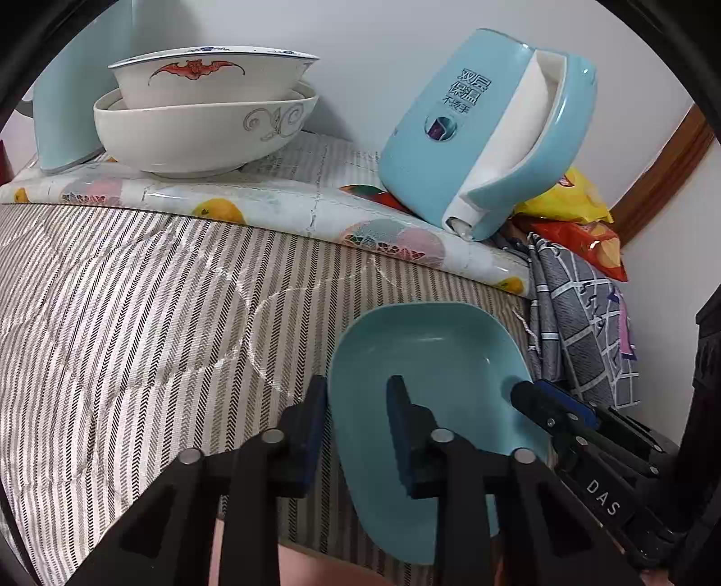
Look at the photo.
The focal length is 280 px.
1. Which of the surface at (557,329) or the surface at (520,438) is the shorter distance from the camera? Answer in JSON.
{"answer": "surface at (520,438)"}
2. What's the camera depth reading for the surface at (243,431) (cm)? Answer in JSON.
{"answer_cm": 11.8}
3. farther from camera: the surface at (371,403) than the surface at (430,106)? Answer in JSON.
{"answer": false}
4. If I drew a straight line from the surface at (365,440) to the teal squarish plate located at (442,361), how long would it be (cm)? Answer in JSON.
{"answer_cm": 6.9}
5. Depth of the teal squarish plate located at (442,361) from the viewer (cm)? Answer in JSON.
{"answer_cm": 16.5}
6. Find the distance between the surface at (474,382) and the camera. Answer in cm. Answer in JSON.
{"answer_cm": 16.5}
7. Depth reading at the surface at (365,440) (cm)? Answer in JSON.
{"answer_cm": 13.0}
